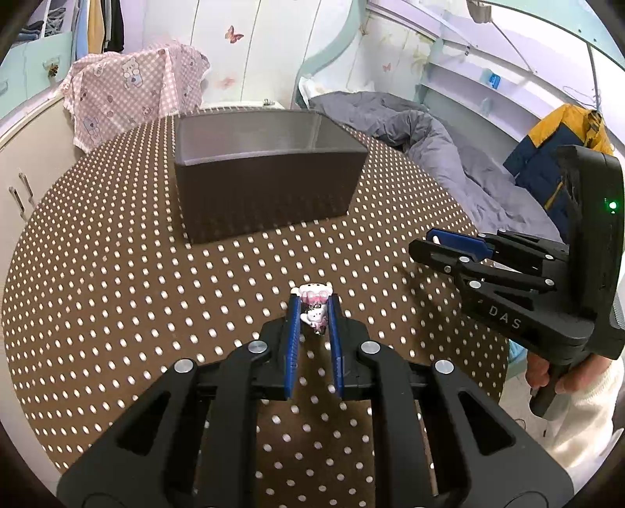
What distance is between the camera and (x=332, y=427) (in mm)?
100

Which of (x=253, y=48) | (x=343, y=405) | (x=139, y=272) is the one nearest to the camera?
(x=343, y=405)

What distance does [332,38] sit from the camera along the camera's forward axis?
1.253m

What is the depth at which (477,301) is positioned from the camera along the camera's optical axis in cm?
10.2

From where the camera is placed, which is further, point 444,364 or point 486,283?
point 486,283

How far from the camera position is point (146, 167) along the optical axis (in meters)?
0.220

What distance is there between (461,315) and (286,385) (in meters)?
0.169

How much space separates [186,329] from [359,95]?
165.5cm

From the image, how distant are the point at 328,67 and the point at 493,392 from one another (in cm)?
189.9

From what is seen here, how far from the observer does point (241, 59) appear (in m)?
1.204

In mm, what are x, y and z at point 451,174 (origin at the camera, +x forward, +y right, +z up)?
(728, 486, 235)

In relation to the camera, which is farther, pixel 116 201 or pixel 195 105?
pixel 195 105

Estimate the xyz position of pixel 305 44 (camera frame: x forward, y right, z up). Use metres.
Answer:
(1.254, -0.058, 1.358)

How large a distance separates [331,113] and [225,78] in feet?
2.526

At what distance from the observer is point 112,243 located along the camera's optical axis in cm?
14.3

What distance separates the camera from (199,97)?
1097 mm

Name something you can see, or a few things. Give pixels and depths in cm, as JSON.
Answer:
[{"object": "pink checked cloth", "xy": [133, 90], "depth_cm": 58.6}, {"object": "small pink-and-white cartoon charm", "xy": [315, 303], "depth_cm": 12.7}, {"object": "dark open box", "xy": [258, 172], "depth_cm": 14.6}]

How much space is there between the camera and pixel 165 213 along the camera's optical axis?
178mm
